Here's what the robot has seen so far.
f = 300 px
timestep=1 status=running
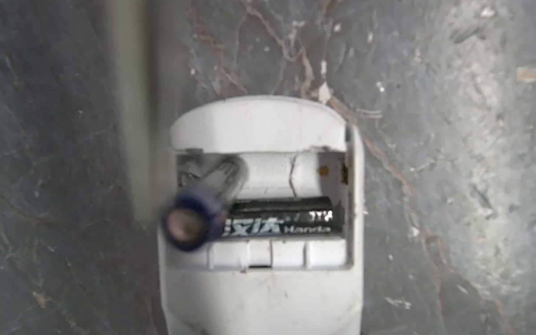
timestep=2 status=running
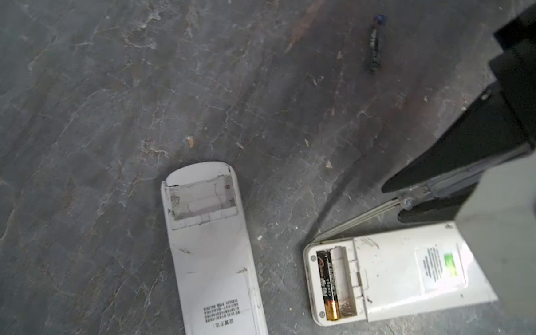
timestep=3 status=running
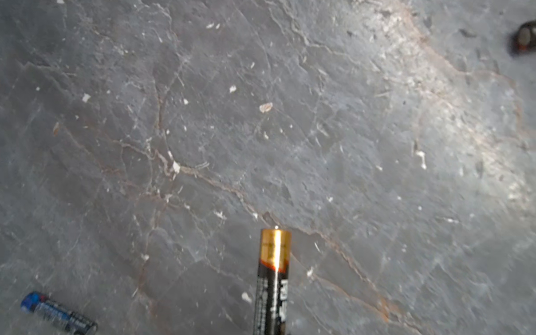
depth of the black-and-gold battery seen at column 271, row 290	0.091 m
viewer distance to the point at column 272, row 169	0.146 m
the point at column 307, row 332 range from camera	0.140 m
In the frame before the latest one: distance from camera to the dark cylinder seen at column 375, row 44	0.255 m
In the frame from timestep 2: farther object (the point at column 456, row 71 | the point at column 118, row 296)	the point at column 456, row 71
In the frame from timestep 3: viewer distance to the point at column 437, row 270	0.131 m
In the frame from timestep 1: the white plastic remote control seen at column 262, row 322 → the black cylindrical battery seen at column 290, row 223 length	0.026 m
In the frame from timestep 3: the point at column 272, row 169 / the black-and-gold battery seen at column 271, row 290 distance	0.065 m
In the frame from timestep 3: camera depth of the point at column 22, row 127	0.173 m
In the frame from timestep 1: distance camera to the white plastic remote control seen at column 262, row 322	0.077 m
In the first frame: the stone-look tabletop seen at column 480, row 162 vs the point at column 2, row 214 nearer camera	the stone-look tabletop seen at column 480, row 162
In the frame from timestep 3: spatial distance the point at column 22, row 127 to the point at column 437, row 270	0.232 m
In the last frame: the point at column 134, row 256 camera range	0.158 m
